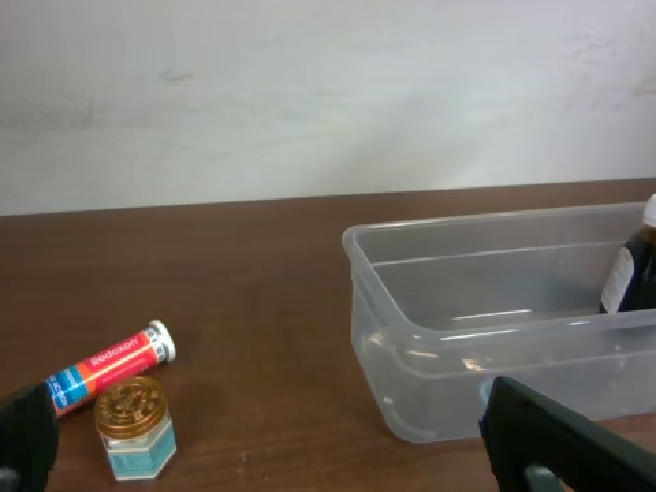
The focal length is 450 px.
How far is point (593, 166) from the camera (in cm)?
66.5
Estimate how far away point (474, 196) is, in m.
0.627
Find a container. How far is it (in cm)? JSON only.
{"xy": [479, 286], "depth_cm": 37.0}
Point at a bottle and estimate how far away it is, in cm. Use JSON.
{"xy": [645, 274], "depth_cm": 33.8}
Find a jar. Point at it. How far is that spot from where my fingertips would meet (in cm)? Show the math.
Where the fingertips would meet: at (270, 404), depth ≈ 9.5 cm
Jar: at (131, 412), depth ≈ 24.8 cm
Ahead = object depth − fingertip depth = 24.8 − 9.5 = 15.3 cm
Right of the fingertips ≈ -7.9 cm
Down from the fingertips ≈ 5.9 cm
Total distance = √(ahead² + right² + down²) = √(15.3² + (-7.9)² + 5.9²) = 18.2 cm
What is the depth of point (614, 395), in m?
0.273
